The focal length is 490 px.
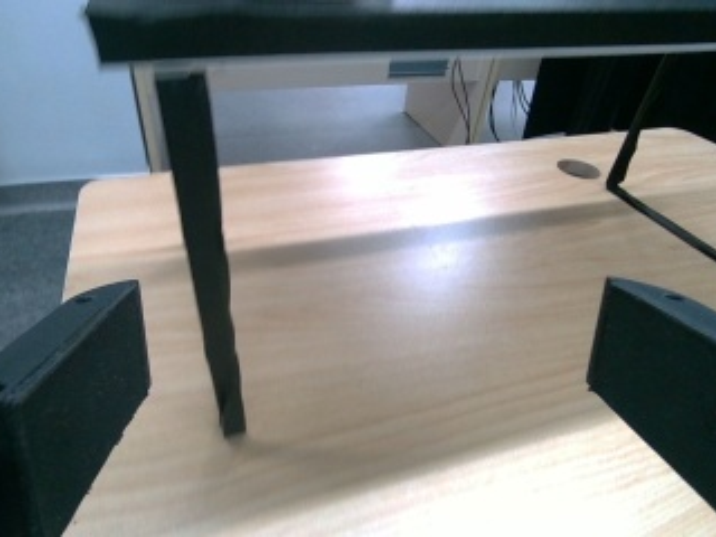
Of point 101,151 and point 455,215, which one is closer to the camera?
point 455,215

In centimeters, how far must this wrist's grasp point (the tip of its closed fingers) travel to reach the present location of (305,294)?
24.5

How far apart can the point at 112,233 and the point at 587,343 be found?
1.211ft

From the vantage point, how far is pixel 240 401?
0.241 meters

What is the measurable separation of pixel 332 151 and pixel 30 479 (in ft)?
5.439

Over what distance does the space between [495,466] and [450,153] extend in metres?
0.402

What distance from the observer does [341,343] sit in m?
0.320

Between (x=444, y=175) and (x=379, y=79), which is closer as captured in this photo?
(x=444, y=175)

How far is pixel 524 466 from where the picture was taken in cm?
26.5

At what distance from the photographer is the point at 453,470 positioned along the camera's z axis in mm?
258

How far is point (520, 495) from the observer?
0.252 m

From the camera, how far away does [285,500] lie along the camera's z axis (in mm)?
233

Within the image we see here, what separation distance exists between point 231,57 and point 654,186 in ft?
1.807

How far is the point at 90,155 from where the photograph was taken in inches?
56.06

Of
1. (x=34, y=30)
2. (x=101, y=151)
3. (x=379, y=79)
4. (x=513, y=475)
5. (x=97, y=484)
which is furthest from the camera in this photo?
(x=379, y=79)

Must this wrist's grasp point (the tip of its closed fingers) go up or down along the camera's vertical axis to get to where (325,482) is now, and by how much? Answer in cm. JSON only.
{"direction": "down", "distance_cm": 10.2}

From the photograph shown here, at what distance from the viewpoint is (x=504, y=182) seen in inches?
21.01

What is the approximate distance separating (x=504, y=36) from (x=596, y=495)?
226mm

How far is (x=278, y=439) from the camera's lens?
0.849ft

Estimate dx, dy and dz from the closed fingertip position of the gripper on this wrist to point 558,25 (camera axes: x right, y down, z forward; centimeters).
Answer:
(6.7, -8.9, 5.7)

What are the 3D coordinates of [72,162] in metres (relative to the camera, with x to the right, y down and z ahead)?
(-0.881, -0.329, 1.414)

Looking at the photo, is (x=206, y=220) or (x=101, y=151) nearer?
(x=206, y=220)

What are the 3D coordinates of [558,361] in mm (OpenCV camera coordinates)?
(130, 61, 329)

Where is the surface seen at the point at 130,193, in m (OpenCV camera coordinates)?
(-0.214, -0.071, 0.437)

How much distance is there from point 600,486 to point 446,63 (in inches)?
65.36

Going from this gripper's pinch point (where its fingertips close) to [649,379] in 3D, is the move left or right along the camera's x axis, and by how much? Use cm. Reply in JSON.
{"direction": "right", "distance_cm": 5.0}

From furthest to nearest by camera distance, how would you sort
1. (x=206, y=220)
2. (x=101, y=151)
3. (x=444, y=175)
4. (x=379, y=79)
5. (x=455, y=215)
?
(x=379, y=79) > (x=101, y=151) > (x=444, y=175) > (x=455, y=215) > (x=206, y=220)
